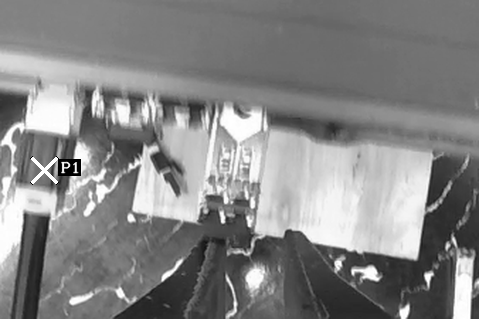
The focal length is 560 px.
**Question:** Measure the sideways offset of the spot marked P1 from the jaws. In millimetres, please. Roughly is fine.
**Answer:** It's 54 mm to the left.

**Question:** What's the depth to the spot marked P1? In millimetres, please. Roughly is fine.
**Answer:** It's 142 mm away.

